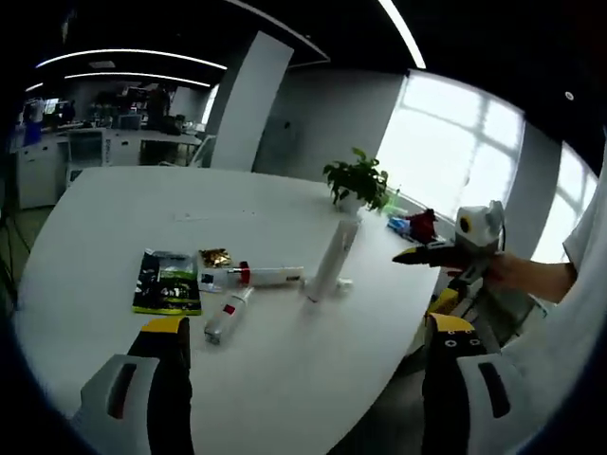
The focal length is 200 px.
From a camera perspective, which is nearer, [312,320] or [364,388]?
[364,388]

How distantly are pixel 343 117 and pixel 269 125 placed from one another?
5.276ft

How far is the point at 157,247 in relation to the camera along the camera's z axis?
33.3 centimetres

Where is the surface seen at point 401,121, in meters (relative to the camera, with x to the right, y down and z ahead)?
(1.219, -1.373, 2.152)

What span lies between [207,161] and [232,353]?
2912mm

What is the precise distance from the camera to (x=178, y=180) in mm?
701

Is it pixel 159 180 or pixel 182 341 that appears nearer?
pixel 182 341

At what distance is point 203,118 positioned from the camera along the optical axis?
4.62 metres

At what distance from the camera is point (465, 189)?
176.8 cm

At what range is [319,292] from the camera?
0.32 metres

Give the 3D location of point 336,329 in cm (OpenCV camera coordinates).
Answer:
(5.0, 18.2, 32.4)

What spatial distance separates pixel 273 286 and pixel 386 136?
2.59m

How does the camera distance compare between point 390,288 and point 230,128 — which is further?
point 230,128

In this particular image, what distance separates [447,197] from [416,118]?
3.537 ft

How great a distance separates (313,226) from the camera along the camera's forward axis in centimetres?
74.2

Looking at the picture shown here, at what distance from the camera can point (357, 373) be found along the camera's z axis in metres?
0.24

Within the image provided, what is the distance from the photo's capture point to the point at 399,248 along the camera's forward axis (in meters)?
0.85

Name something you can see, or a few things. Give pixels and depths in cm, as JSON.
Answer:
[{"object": "tubes", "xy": [250, 276], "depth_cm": 34.1}, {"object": "green packet", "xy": [168, 282], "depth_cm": 27.2}]
